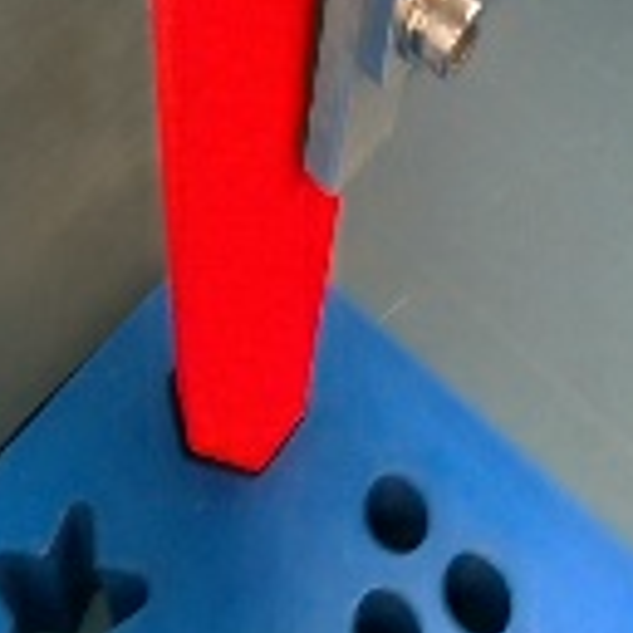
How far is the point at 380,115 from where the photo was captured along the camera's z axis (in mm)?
133

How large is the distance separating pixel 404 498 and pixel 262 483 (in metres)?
0.043

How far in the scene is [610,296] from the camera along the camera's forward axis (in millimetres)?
337

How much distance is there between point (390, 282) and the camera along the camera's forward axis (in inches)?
13.05

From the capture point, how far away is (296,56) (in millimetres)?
128

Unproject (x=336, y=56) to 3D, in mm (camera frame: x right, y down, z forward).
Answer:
(3, -31, 122)

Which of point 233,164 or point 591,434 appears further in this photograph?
point 591,434

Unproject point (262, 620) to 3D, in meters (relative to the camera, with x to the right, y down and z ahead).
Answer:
(-0.015, 0.061, 0.212)

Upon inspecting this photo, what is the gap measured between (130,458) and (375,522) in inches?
2.99

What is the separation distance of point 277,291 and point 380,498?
86 mm

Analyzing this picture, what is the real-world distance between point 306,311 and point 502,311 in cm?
16.7

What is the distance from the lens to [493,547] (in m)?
0.228

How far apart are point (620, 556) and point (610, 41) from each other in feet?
0.833

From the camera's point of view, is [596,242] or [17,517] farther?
[596,242]

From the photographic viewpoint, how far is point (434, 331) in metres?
0.322

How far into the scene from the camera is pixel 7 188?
0.884 ft

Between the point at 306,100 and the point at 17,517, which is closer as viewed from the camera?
the point at 306,100

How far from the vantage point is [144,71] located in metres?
0.302

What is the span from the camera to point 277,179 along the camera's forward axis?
0.487 feet

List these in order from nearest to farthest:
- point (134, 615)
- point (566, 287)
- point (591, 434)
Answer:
1. point (134, 615)
2. point (591, 434)
3. point (566, 287)

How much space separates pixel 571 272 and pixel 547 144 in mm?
58

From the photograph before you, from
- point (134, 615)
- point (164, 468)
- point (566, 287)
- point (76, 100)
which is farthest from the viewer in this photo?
point (566, 287)

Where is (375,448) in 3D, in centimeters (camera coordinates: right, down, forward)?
(1.7, 2.9, 23.8)
